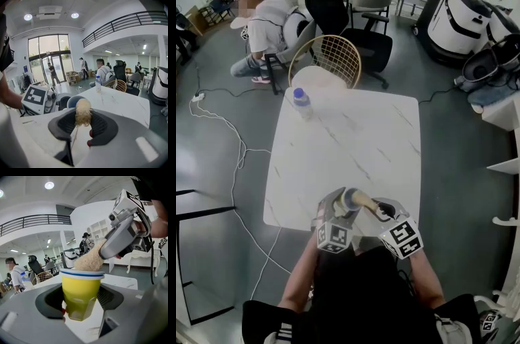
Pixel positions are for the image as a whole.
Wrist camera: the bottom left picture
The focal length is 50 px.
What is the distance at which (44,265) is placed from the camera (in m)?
4.78

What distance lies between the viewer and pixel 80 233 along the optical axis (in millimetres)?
2670

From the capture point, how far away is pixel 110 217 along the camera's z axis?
10.7 centimetres

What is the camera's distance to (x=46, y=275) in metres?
0.77

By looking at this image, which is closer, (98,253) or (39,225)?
(98,253)

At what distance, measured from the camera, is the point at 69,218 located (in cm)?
298.8

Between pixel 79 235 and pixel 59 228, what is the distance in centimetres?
133.8

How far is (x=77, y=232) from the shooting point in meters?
2.84

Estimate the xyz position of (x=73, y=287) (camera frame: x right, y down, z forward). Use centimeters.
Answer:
(-1.4, 4.0, 6.4)

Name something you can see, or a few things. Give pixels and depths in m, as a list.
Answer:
- yellow cup [81, 290]: 0.064 m
- tan scrubber [89, 262]: 0.083 m

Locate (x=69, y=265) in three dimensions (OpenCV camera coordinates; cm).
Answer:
(-63.4, 26.5, 218.6)

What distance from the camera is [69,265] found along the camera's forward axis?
2187 millimetres

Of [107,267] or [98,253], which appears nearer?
[98,253]

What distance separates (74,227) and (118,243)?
3.62m

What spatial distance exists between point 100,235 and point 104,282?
6.969ft

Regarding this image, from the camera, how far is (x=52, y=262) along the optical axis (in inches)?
66.24

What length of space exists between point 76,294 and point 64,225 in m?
3.66

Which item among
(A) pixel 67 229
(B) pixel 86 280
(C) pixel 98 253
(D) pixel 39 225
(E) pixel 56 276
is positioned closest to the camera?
(B) pixel 86 280
